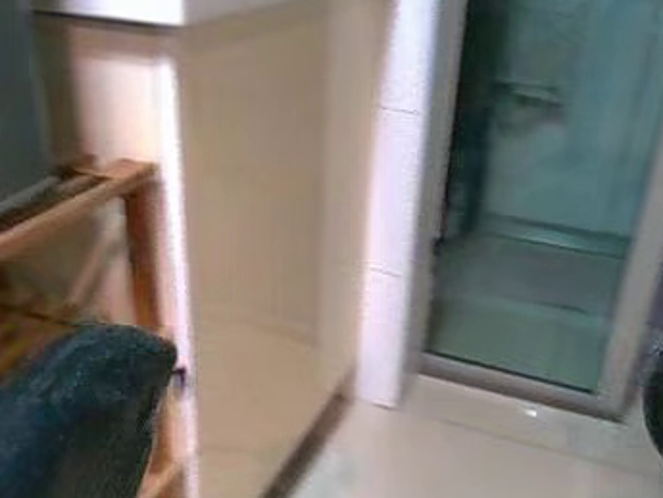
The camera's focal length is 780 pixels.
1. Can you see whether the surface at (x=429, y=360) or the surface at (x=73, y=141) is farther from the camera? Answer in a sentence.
Of the two, the surface at (x=429, y=360) and the surface at (x=73, y=141), the farther is the surface at (x=429, y=360).
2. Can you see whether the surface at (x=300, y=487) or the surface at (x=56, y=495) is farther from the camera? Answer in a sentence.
Of the two, the surface at (x=300, y=487) and the surface at (x=56, y=495), the farther is the surface at (x=300, y=487).
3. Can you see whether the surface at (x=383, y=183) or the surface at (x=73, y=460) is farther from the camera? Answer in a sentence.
Of the two, the surface at (x=383, y=183) and the surface at (x=73, y=460), the farther is the surface at (x=383, y=183).
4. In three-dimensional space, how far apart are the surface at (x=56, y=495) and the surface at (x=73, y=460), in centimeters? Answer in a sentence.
Going straight from the surface at (x=56, y=495) to the surface at (x=73, y=460) covers 0.4 centimeters.
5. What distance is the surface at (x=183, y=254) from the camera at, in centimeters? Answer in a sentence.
In this image, the depth of the surface at (x=183, y=254) is roughly 74.3 centimeters.
